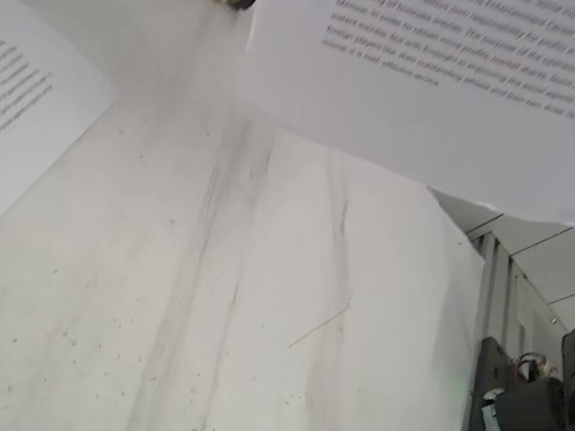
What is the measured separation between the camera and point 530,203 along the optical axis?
0.261m

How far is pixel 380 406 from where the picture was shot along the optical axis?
1.307 feet

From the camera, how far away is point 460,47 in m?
0.218

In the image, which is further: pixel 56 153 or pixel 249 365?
pixel 249 365

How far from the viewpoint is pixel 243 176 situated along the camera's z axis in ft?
1.336

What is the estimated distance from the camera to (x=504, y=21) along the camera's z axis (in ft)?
0.694

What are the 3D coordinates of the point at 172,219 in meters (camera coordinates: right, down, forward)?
(-0.078, 0.003, 0.332)

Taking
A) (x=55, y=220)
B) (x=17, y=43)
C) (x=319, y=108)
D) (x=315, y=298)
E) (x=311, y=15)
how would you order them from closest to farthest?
(x=311, y=15) < (x=319, y=108) < (x=55, y=220) < (x=17, y=43) < (x=315, y=298)

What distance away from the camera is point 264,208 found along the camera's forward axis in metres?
0.408

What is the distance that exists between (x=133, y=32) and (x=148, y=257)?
7.44 inches

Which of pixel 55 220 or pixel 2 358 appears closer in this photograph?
pixel 2 358

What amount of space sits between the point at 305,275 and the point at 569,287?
1.523 ft

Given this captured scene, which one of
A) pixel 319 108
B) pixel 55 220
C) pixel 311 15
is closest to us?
pixel 311 15

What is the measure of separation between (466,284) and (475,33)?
0.436m

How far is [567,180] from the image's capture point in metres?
0.254

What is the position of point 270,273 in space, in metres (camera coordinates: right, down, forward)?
(-0.014, 0.040, 0.376)

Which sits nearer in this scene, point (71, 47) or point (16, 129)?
point (16, 129)

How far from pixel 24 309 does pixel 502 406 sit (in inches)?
15.90

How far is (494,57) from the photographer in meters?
0.220

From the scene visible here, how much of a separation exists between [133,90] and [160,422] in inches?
8.62

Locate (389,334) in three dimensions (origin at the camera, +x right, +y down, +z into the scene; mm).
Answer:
(84, 96, 451)

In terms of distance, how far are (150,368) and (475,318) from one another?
413 mm

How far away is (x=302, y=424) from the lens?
0.333 meters
